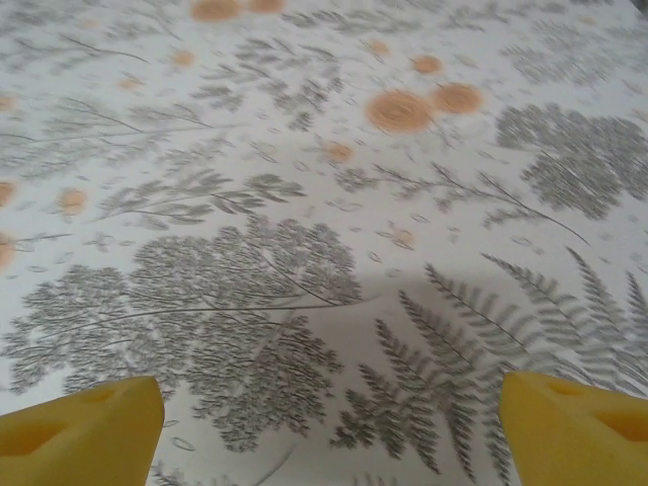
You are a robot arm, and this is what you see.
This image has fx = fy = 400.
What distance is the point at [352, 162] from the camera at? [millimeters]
I'd estimate 224 millimeters.
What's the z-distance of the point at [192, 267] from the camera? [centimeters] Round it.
Looks like 19 centimeters.
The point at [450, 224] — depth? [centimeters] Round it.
It's roughly 20 centimeters from the lens.
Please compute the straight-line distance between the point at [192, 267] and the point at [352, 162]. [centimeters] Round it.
~10 centimeters
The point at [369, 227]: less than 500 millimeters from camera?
yes
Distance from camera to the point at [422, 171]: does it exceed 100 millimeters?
yes
